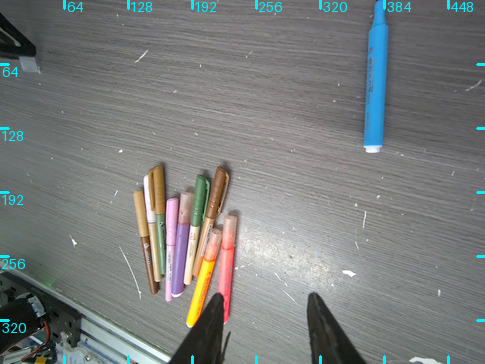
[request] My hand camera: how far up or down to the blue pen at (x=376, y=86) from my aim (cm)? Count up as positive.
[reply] +7.7
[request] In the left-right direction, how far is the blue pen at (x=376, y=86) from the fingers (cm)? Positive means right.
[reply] +9.0
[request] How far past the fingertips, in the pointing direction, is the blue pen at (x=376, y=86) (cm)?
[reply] 13.6
